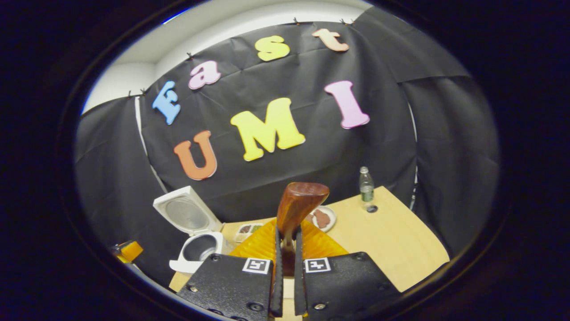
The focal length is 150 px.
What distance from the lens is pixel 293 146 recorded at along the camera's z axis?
75.6 centimetres

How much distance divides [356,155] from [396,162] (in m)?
0.324

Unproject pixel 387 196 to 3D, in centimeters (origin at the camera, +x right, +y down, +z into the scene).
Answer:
(49.0, 17.9, 54.7)

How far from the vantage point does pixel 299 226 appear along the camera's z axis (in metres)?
0.114

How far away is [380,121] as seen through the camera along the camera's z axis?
0.683 meters

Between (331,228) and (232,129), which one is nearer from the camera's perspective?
(331,228)

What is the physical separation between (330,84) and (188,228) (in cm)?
109.8

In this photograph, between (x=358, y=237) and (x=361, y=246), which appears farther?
(x=358, y=237)

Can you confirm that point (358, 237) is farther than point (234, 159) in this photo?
No

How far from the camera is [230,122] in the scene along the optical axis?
0.735 meters

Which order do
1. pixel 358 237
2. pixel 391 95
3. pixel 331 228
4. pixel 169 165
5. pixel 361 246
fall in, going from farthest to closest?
pixel 169 165
pixel 391 95
pixel 331 228
pixel 358 237
pixel 361 246

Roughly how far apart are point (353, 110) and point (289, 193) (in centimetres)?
79.1

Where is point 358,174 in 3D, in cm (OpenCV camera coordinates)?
(42.1, 7.2, 75.9)

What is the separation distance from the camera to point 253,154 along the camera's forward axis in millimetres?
773

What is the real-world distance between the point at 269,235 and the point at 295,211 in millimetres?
42

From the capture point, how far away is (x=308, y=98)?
2.301 ft

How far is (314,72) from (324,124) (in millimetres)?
363

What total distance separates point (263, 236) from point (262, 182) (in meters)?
0.699

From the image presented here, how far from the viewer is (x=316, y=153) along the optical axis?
2.459 ft

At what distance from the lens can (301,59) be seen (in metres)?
0.642

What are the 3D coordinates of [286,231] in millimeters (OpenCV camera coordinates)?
(0, 63, 107)

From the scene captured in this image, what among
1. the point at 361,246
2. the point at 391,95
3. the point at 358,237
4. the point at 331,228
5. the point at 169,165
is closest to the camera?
the point at 361,246

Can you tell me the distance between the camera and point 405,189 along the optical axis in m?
0.755
